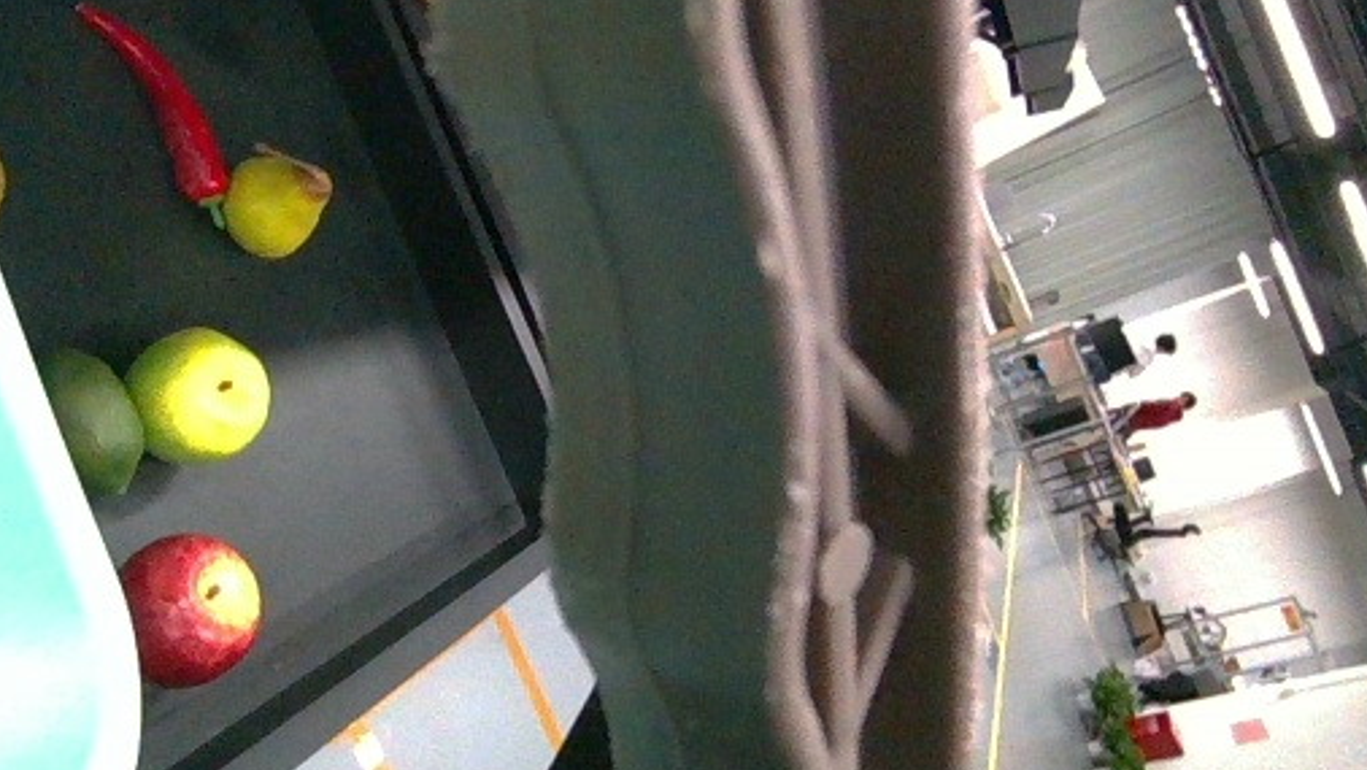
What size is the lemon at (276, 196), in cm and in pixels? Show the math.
Actual size ≈ 6.8 cm
Opposite edges: (254, 252), (292, 159)
Apparent size = √((292 - 254)² + (252 - 159)²) = 100 px
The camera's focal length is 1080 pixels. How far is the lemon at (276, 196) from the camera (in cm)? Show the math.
Distance = focal length · actual size / apparent size = 1080 · 6.8 / 100 = 73.4 cm
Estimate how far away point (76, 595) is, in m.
0.208
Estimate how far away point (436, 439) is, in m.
0.875
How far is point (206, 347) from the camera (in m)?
0.614
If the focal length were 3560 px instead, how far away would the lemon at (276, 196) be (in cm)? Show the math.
Distance = focal length · actual size / apparent size = 3560 · 6.8 / 100 = 242.1 cm
